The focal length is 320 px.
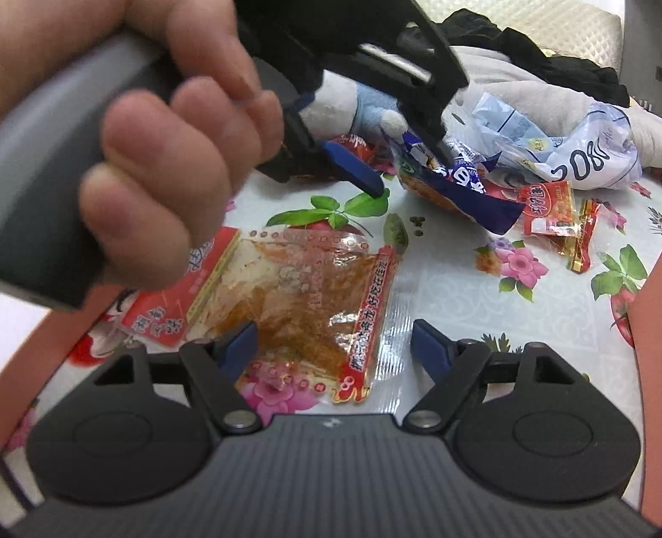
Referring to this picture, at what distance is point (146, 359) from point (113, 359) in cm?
1.0

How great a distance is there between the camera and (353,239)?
8.95 inches

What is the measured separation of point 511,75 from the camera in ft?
1.219

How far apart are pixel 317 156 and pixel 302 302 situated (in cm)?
8.7

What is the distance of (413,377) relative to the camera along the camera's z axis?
147mm

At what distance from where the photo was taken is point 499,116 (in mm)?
306

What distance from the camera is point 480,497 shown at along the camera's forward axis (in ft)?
0.115

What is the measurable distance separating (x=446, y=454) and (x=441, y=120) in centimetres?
15.1

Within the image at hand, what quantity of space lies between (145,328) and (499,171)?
33.0 cm

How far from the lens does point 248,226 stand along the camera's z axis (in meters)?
0.247

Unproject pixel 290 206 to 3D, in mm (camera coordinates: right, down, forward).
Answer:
(-35, -54, 265)

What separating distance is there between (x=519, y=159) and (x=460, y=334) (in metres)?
0.194

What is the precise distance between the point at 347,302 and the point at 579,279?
17.6cm

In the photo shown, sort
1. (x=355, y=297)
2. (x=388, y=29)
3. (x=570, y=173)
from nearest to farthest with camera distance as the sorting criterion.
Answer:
(x=388, y=29)
(x=355, y=297)
(x=570, y=173)

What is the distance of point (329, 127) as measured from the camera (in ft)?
0.864

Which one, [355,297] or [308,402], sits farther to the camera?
[355,297]

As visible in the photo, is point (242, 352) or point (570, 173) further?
point (570, 173)

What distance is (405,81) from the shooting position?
12.4cm

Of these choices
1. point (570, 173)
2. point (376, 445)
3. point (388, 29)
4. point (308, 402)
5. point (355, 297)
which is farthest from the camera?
point (570, 173)

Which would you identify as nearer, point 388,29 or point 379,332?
point 388,29

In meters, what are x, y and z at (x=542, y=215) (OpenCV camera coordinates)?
(0.173, -0.042, 0.212)

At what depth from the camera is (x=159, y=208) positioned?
0.060 metres

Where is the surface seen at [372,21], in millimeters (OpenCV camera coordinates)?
(16, -99, 97)
